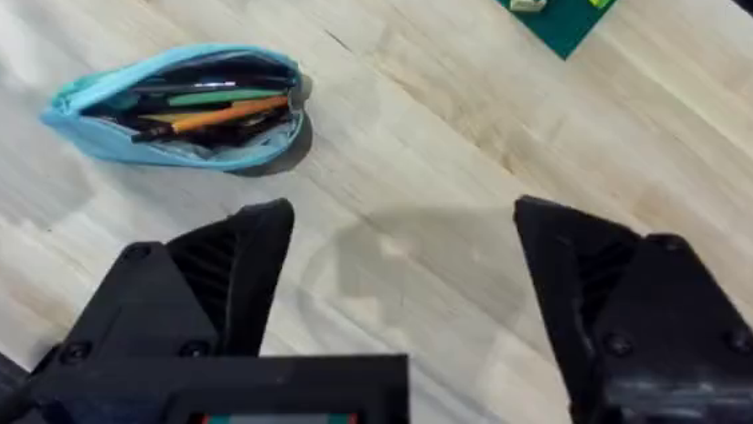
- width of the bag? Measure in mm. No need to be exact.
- My estimate is 101 mm.
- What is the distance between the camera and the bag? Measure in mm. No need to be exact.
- It's 428 mm away.
